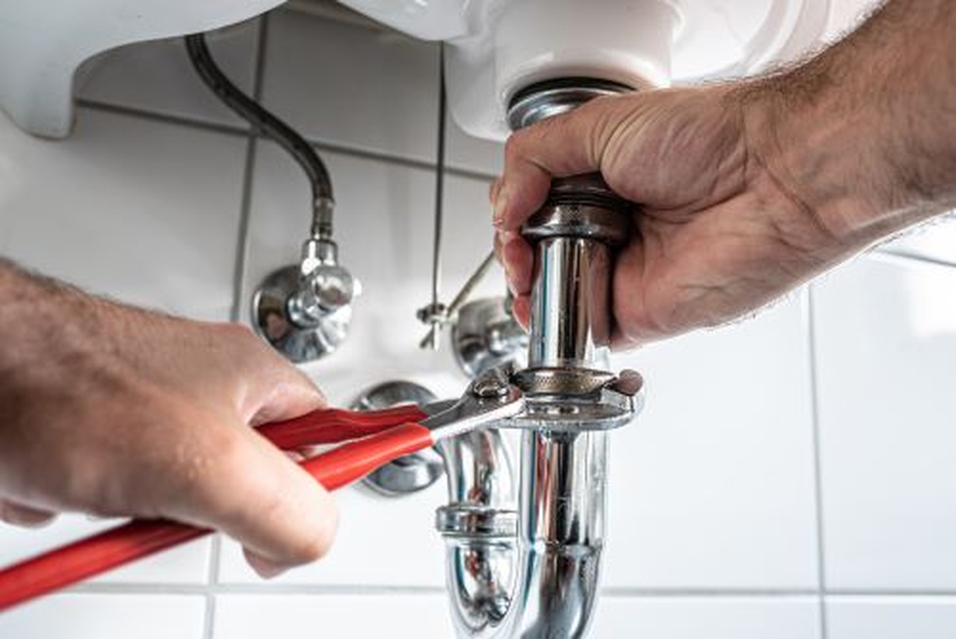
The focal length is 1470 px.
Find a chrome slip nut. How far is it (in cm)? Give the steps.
Position in the image: (578, 398)
Edges: (526, 400), (643, 398)
Apparent span = sqrt((643 - 526)^2 + (400 - 398)^2) = 117 px
True span: about 4.8 cm
Distance = focal length * true span / apparent span = 1470 * 4.8 / 117 = 60.3 cm
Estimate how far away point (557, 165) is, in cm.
63.6
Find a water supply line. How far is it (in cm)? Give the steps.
Position in the image: (320, 274)
Edges: (197, 33), (327, 351)
Apparent span = sqrt((327 - 197)^2 + (351 - 33)^2) = 344 px
True span: about 17.1 cm
Distance = focal length * true span / apparent span = 1470 * 17.1 / 344 = 73.1 cm
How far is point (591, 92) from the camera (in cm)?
63.9
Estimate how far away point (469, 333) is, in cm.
79.0
